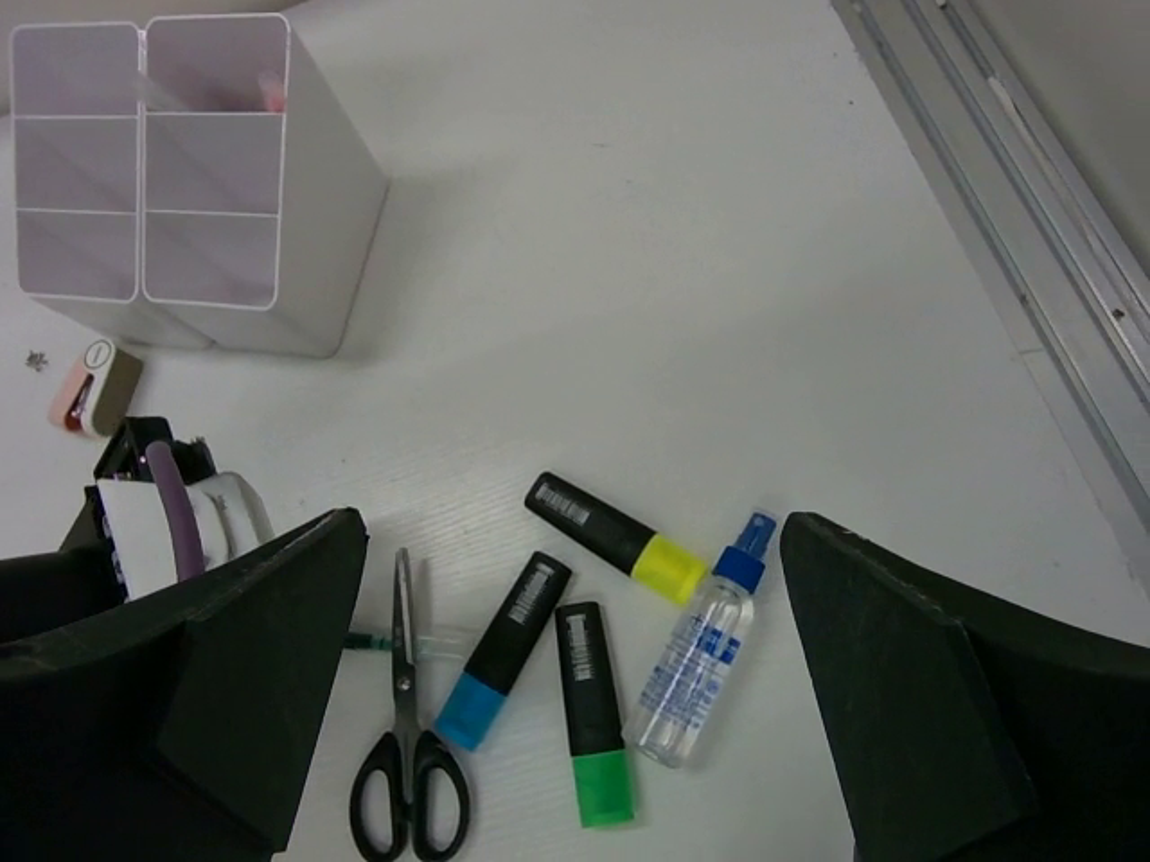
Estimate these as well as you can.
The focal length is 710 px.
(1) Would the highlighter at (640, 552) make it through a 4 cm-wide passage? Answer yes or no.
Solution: yes
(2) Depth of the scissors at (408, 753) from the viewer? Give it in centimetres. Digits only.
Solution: 36.0
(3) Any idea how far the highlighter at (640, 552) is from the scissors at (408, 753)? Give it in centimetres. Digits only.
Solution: 15.7
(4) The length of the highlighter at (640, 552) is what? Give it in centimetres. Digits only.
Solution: 10.0
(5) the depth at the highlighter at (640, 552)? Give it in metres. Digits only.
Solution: 0.357
